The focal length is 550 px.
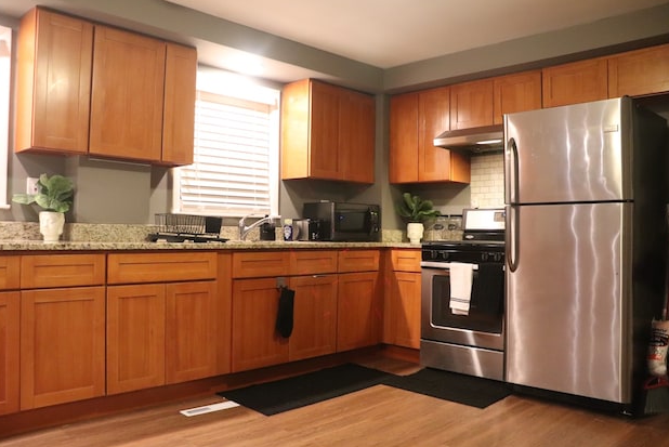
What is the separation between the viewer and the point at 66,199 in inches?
134

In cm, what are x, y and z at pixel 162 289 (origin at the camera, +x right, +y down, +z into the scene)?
(-96, 37, 310)

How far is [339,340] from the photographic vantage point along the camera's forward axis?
4156 millimetres

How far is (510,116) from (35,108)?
2830 mm

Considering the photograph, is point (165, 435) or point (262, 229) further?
point (262, 229)

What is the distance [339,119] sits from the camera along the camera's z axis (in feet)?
15.7

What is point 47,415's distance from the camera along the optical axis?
274 centimetres

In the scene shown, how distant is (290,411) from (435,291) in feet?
5.03

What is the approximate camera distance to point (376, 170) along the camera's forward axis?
5.09 meters

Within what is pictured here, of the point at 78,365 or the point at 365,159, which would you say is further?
the point at 365,159

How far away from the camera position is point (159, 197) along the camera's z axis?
3.93 m

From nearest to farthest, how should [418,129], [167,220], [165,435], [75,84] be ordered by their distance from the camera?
1. [165,435]
2. [75,84]
3. [167,220]
4. [418,129]

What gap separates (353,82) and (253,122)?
2.99ft

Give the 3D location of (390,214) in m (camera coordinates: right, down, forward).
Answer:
(0.51, -0.08, 5.13)

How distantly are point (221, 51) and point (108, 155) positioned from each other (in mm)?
1100

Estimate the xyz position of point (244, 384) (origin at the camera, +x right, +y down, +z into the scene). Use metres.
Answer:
(-0.58, 1.04, 3.57)

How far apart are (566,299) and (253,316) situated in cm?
191

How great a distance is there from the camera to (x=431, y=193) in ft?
17.0

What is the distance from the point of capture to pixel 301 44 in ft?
14.0

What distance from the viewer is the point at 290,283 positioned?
3797 millimetres

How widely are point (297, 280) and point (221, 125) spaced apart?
4.75 ft

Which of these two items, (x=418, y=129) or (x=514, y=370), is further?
(x=418, y=129)

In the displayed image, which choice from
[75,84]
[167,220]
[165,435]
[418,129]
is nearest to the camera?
[165,435]
